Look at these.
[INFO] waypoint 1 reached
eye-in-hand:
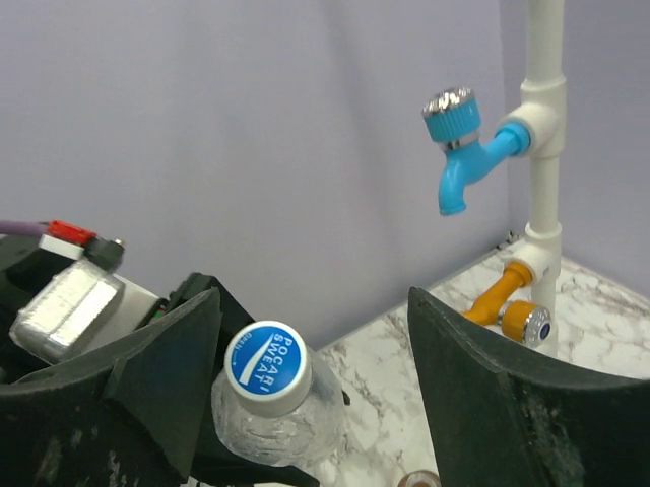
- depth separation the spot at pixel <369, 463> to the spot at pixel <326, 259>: 13.9 centimetres
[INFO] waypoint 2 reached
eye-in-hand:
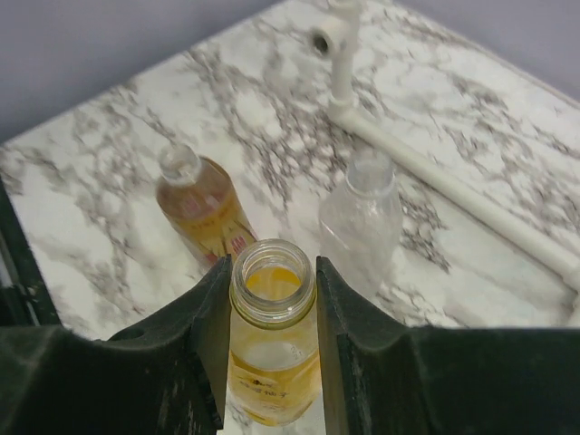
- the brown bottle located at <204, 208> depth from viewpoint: 28.5 centimetres
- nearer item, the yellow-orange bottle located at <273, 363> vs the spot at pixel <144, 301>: the yellow-orange bottle located at <273, 363>
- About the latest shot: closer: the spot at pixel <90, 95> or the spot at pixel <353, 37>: the spot at pixel <353, 37>
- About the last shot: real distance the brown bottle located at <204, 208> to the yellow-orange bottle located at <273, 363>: 17.4 centimetres
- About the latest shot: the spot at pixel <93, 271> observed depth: 42.4 centimetres
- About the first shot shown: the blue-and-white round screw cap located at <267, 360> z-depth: 13.8 centimetres
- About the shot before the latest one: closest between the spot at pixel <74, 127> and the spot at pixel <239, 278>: the spot at pixel <74, 127>
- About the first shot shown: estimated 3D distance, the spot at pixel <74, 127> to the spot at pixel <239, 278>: 31.6 centimetres
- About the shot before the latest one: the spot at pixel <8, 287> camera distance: 21.8 centimetres
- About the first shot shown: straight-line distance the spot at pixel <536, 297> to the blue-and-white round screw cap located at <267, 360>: 38.8 centimetres
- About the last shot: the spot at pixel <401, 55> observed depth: 57.2 centimetres
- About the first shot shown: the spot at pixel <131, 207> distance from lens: 54.5 centimetres
